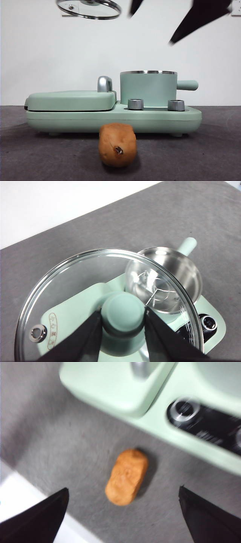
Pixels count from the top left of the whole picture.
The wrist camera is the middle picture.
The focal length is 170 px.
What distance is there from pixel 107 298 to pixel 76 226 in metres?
0.54

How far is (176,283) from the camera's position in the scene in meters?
0.18

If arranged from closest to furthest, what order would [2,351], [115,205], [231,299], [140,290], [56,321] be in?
[56,321] → [140,290] → [2,351] → [231,299] → [115,205]

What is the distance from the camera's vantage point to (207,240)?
23.26 inches

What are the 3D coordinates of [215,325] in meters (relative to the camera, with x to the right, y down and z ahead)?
(0.198, 0.116, 0.371)

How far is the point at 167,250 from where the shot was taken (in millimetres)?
384

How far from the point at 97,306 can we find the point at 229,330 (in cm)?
44.0

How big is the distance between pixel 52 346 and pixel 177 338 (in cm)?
10.2

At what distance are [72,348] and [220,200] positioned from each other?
0.82 meters

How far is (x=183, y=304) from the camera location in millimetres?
170

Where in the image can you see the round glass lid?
[109,306]

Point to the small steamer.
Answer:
(177, 275)

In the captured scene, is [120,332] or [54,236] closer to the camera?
[120,332]

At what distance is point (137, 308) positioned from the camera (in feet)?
0.37

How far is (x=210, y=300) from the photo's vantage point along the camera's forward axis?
47.9 cm

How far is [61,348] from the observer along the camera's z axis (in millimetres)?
74

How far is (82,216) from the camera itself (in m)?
0.63

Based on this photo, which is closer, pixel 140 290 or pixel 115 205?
pixel 140 290

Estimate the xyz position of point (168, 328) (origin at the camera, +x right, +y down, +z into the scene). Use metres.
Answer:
(0.023, 0.029, 0.089)
